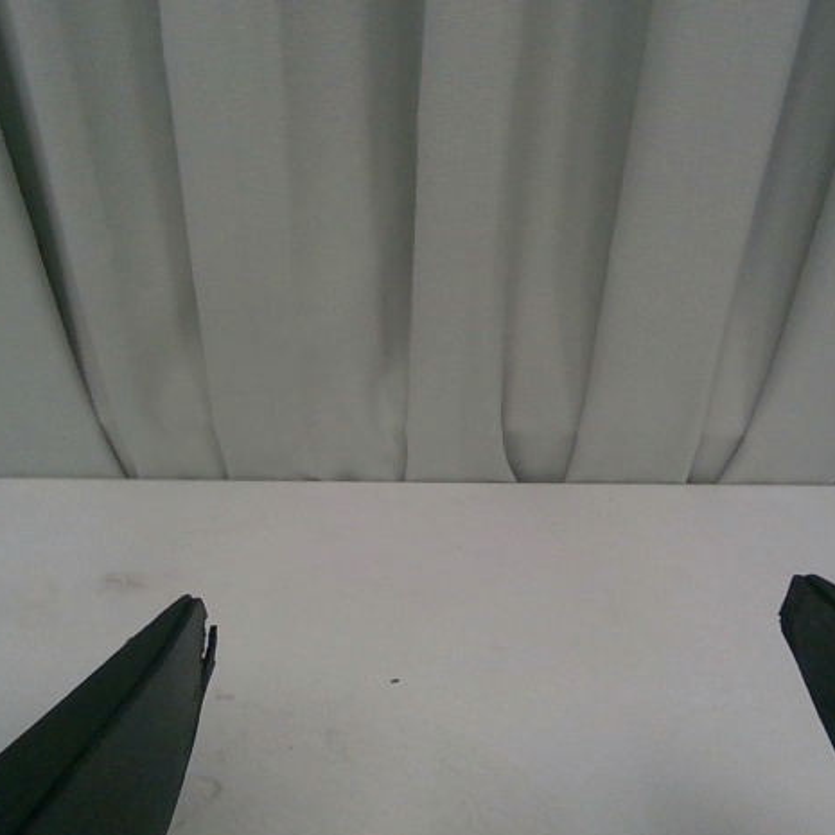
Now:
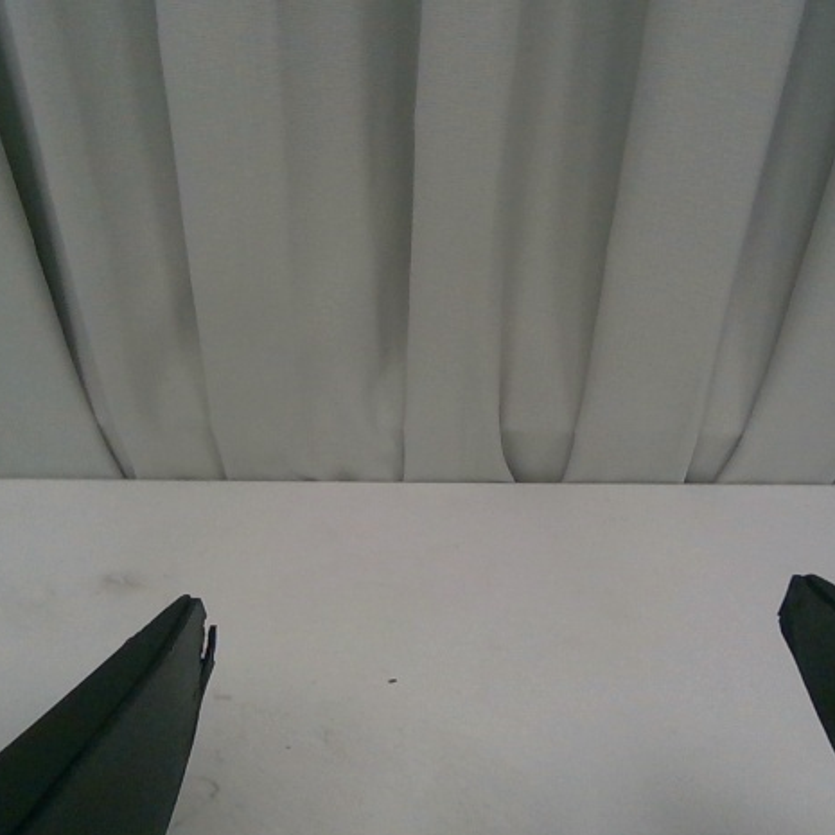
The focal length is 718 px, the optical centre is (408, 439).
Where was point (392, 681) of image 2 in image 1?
[394, 681]
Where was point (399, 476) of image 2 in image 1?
[401, 476]
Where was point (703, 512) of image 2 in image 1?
[704, 513]
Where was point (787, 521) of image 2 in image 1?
[789, 522]
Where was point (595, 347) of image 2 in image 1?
[597, 347]
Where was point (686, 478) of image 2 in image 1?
[688, 478]
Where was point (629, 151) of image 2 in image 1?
[632, 152]
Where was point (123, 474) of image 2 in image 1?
[124, 474]
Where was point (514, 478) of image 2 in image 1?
[516, 478]
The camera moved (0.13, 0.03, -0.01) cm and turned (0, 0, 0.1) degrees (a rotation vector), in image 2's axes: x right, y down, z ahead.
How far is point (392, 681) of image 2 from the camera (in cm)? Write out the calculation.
In image 1: (394, 681)
Lens distortion: small
With the camera's turn undone = (394, 681) rotated by (0, 0, -0.1) degrees = (394, 681)
Shift in x = 394 - 392 = 2 px, too small to triangulate
Depth: about 41.4 cm
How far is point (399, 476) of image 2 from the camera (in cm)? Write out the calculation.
In image 1: (401, 476)
Lens distortion: small
With the camera's turn undone = (401, 476) rotated by (0, 0, -0.1) degrees = (401, 476)
Shift in x = 401 - 399 = 2 px, too small to triangulate
Depth: about 58.2 cm
